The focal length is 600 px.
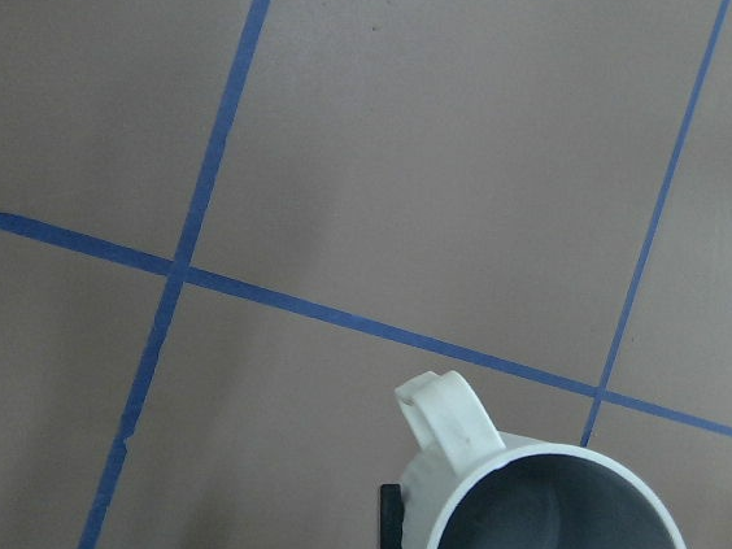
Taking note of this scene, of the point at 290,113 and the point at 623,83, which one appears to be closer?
the point at 290,113

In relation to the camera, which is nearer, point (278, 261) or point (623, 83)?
point (278, 261)

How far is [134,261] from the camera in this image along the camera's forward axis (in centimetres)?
33.8

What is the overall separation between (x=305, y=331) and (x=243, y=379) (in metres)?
0.050

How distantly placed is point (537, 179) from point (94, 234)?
1.061ft

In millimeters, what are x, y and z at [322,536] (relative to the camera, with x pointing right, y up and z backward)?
(-30, -183, -419)

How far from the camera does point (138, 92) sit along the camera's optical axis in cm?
32.9

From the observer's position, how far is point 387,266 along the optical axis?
41.9 cm

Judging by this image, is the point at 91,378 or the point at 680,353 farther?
the point at 680,353

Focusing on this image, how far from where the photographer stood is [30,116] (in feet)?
1.003

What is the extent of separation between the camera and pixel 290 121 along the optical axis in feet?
1.222

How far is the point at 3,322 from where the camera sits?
0.310 metres

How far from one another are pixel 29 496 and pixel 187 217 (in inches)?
6.91

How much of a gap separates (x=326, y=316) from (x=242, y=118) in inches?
5.33

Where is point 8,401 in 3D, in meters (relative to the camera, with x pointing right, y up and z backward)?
(-0.188, -0.067, -0.315)

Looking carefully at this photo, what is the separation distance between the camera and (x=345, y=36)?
383mm

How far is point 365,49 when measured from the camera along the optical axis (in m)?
0.391

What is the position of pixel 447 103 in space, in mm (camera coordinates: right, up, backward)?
(57, 120, -426)

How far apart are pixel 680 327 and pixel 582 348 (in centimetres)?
13.6

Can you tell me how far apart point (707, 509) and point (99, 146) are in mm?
695

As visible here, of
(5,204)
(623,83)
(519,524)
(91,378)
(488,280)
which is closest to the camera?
(519,524)

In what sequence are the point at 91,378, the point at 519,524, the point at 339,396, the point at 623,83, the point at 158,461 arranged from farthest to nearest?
1. the point at 623,83
2. the point at 339,396
3. the point at 158,461
4. the point at 91,378
5. the point at 519,524

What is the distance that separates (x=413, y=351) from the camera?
0.438 metres
